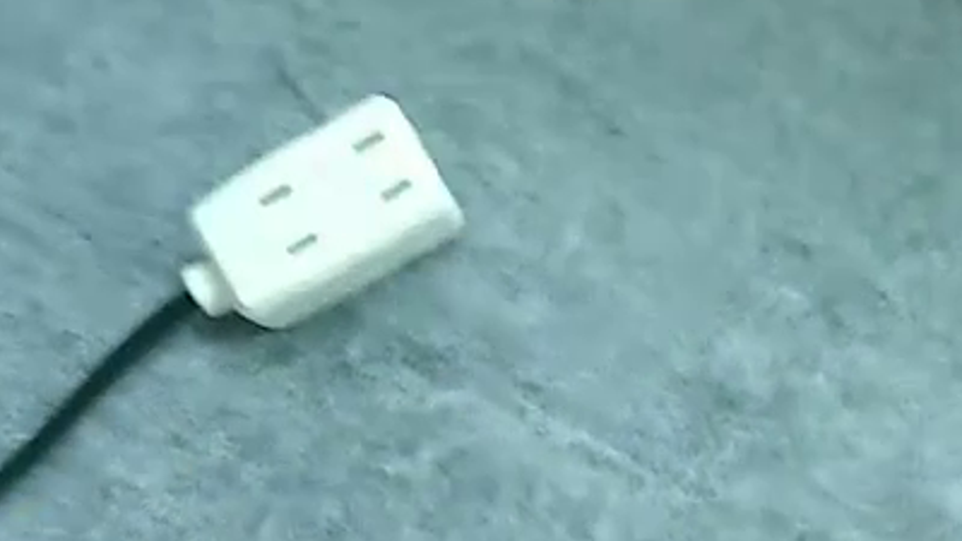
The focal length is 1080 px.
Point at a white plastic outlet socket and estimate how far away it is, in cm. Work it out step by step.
Position in the image: (342, 203)
Endpoints: (191, 291), (428, 158)
Size in pixels = sqrt((428 - 191)^2 + (291 - 158)^2) = 272 px
True size ≈ 5.7 cm
Depth = focal length * true size / size in pixels = 1080 * 5.7 / 272 = 22.6 cm
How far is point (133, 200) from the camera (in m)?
0.24
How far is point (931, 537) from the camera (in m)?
0.24
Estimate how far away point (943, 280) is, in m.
0.25
